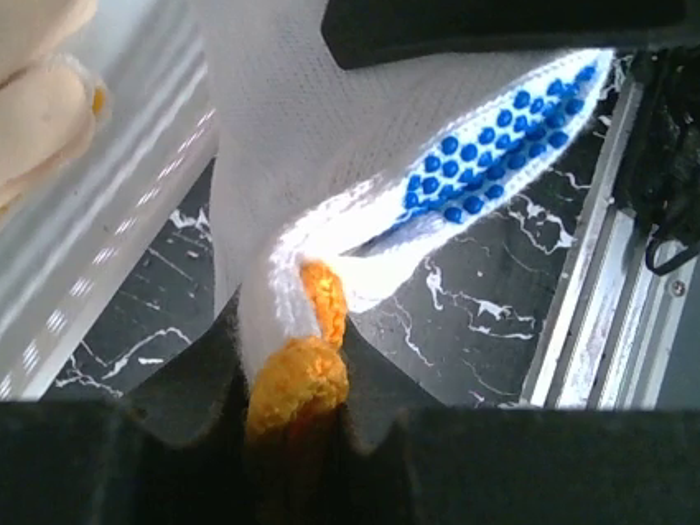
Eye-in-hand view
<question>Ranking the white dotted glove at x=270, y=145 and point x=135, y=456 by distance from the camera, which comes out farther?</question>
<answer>The white dotted glove at x=270, y=145</answer>
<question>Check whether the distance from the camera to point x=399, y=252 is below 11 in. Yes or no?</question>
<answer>Yes</answer>
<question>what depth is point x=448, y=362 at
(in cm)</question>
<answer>~35.9 cm</answer>
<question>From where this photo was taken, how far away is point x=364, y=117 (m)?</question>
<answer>~0.140 m</answer>
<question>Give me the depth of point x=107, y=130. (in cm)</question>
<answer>~27.8 cm</answer>
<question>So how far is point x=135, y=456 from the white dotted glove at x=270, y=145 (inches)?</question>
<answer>~4.8 in</answer>
